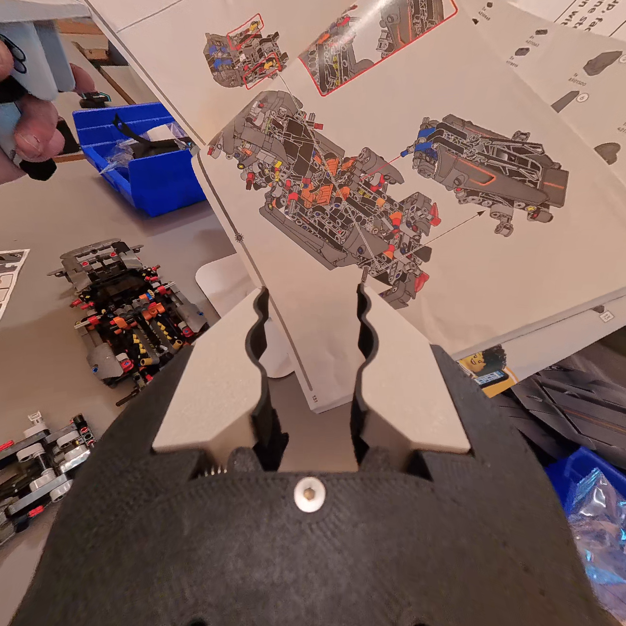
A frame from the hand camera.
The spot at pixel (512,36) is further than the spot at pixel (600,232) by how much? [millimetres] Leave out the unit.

27

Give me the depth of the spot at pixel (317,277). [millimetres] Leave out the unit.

178

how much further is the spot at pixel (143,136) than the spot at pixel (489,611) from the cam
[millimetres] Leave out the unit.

483

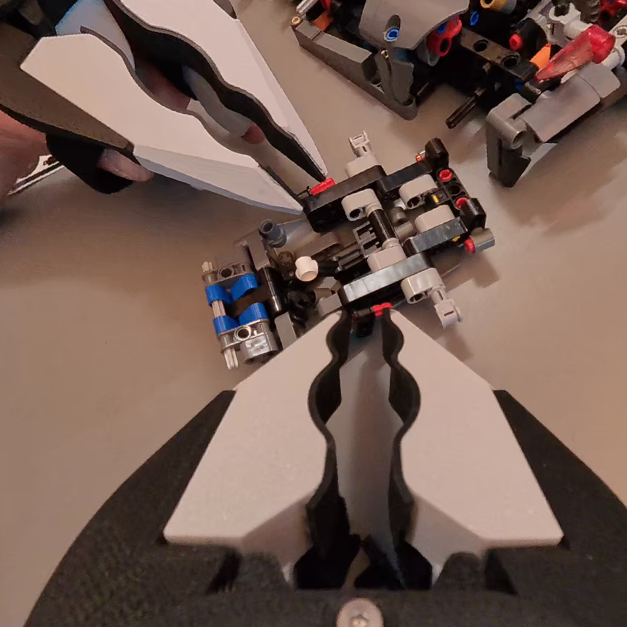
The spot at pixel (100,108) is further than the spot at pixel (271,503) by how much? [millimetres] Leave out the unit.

96

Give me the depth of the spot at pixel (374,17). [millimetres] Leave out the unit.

176

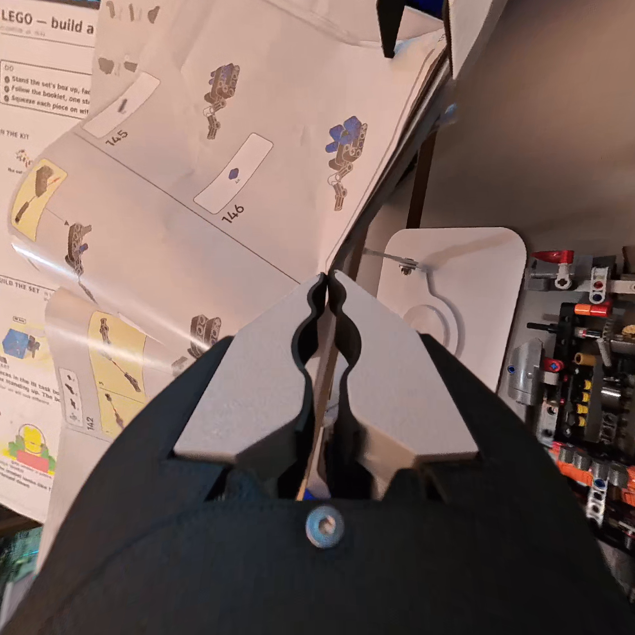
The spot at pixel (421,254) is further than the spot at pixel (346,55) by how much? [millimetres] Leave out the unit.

169

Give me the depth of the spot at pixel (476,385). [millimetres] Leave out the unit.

77

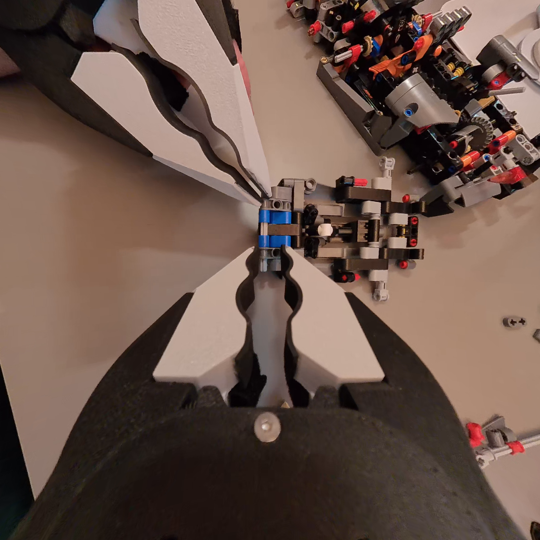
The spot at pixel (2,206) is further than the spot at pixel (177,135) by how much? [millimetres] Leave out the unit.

54

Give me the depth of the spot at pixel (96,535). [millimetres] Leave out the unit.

36

